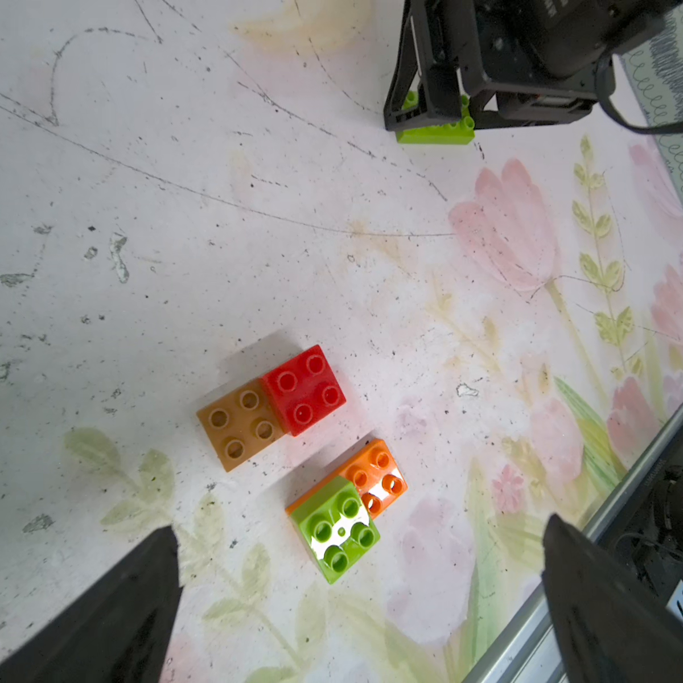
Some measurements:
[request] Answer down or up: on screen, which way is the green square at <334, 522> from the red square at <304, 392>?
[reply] down
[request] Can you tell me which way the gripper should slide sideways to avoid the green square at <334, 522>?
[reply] right
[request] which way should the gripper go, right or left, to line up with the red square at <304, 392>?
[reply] left
